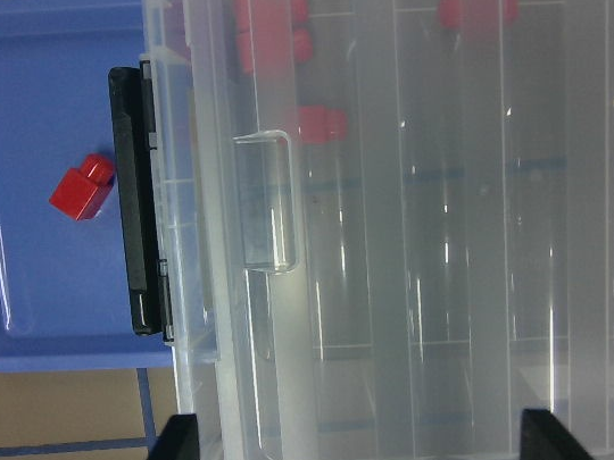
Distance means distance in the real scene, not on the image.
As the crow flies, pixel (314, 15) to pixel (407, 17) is 4 cm.
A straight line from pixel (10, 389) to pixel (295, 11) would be 50 cm long.
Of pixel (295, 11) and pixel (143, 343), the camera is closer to pixel (295, 11).
